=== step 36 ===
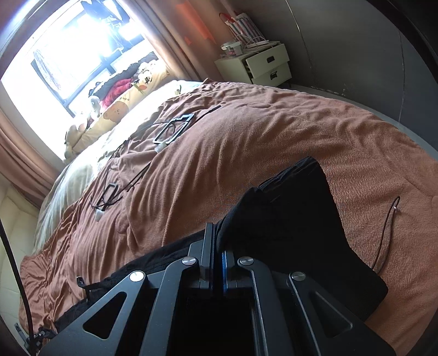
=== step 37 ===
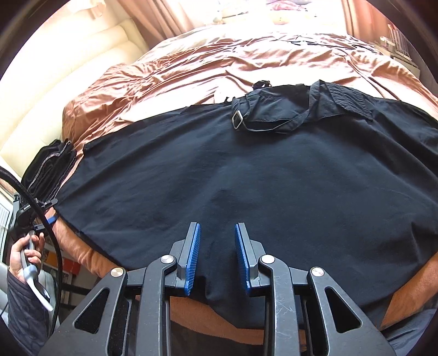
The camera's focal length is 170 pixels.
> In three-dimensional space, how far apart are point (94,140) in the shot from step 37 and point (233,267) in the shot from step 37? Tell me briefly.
My estimate is 505 mm.
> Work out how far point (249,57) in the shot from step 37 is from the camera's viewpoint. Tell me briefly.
398 mm.
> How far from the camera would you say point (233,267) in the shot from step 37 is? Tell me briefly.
Roughly 128 mm.
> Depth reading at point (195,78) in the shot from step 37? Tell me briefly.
449 mm from the camera.
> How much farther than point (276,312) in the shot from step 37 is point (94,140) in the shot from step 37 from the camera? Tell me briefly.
by 352 mm
